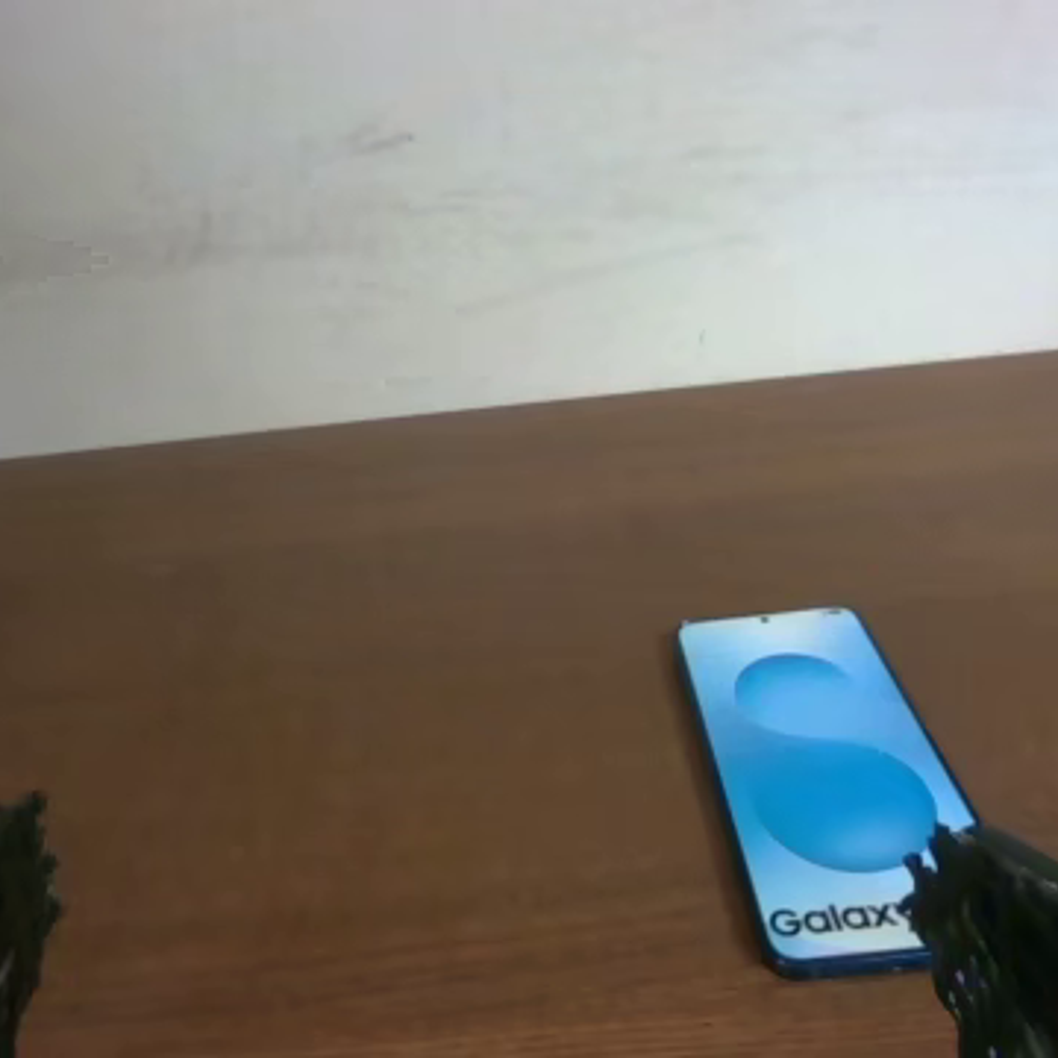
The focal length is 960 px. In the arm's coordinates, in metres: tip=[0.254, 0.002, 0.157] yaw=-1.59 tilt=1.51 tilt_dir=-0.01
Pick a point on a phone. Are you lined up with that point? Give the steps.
Phone: at (839, 789)
Where the gripper would land, going straight down: below the picture
Offset right in the picture ≈ 0.092 m
Offset up in the picture ≈ 0.163 m
Picture right, in the arm's axes = (cos(yaw), sin(yaw)) = (cos(-1.59), sin(-1.59)) = (-0.019, -1.000)
Picture up, in the arm's axes = (-sin(yaw), cos(yaw)) = (1.000, -0.019)
Move = offset right × picture right + offset up × picture up = 0.092 × (-0.019, -1.000) + 0.163 × (1.000, -0.019) = (0.161, -0.095) m
New position = tip + move = (0.254, 0.002) + (0.161, -0.095) = (0.415, -0.093) m
Length of the move = √(0.161² + (-0.095)²) = 0.187 m
Lined up (within 0.02 m)? 0.187 ≥ 0.02, so no
